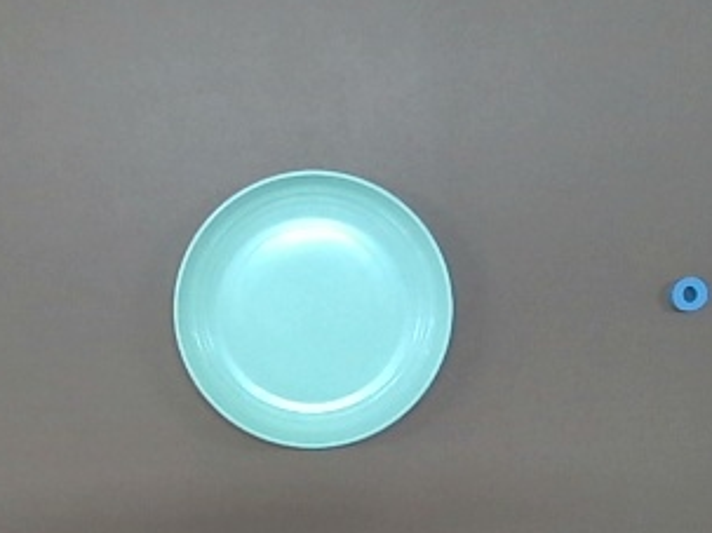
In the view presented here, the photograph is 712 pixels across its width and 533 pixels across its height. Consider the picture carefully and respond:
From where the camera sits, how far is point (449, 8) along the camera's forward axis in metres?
0.681

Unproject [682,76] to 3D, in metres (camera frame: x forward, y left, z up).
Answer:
(0.694, -0.228, 0.132)

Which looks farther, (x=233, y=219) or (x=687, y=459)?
(x=687, y=459)

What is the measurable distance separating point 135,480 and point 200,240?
0.189 metres

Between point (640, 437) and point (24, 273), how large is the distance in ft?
1.549

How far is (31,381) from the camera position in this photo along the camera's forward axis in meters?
0.657

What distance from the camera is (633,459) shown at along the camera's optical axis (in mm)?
692

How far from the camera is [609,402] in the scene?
691mm

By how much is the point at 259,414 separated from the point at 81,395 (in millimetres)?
137

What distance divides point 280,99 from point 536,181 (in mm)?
194

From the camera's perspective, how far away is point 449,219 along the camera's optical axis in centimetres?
68.1

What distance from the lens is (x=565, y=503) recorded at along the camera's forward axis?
68.8 centimetres

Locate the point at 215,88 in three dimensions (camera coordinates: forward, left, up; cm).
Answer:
(66.8, 10.3, 12.8)

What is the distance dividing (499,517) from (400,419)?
10.6 centimetres

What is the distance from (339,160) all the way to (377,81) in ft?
0.205

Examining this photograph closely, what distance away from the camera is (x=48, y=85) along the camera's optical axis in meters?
0.658

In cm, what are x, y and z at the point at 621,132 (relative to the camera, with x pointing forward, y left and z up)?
(69.1, -18.7, 9.3)

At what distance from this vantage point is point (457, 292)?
68.2 centimetres

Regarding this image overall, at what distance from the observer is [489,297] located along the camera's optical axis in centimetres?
68.3
